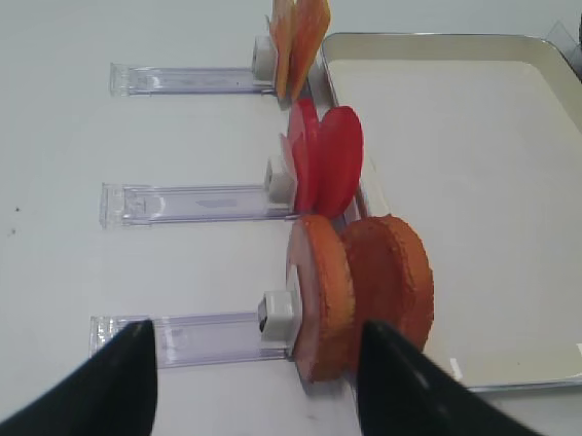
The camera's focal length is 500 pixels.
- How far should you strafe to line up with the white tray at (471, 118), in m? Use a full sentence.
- Compared with the fingertips, the white tray at (471, 118) sits off to the side by 0.210 metres right.
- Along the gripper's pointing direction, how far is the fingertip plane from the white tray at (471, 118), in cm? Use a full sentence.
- In the pointing direction, the distance still to close between the jaws and the white tray at (471, 118) is 38.1 centimetres.
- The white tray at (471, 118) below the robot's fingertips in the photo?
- No.
